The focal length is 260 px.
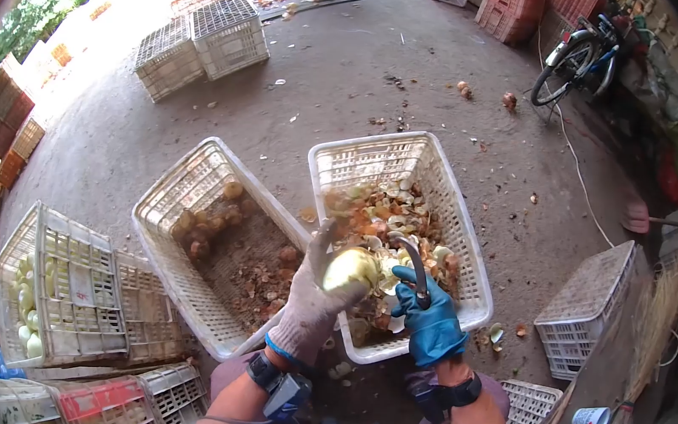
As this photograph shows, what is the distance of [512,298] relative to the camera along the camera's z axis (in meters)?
0.779

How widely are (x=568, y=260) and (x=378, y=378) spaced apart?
3.235 feet

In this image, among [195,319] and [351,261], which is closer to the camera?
[351,261]

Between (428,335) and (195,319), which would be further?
(195,319)

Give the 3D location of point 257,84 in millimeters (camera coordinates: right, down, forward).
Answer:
(-397, -628, 1133)

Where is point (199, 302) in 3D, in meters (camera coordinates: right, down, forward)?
(-0.378, 0.240, 0.607)

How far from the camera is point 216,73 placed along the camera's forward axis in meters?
1.105

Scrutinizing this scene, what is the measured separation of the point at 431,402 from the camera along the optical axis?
10.97 inches

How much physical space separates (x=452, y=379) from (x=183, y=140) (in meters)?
1.264

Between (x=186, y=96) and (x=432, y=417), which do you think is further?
(x=186, y=96)

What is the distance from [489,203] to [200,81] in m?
1.517

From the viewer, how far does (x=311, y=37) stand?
128.9 centimetres

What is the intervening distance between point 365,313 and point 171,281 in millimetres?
493

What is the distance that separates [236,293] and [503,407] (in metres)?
0.780

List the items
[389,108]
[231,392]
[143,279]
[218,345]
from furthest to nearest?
[389,108]
[143,279]
[218,345]
[231,392]

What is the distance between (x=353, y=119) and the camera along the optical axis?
41.22 inches

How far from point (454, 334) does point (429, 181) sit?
1.774 feet

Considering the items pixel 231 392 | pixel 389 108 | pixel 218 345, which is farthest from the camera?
pixel 389 108

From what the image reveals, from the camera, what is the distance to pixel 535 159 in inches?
40.91

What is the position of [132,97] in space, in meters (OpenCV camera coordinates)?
(-1.259, -0.724, 1.110)

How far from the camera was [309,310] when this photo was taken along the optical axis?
270 mm

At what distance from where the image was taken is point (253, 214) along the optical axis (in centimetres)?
86.4

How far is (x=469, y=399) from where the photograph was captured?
24.9cm
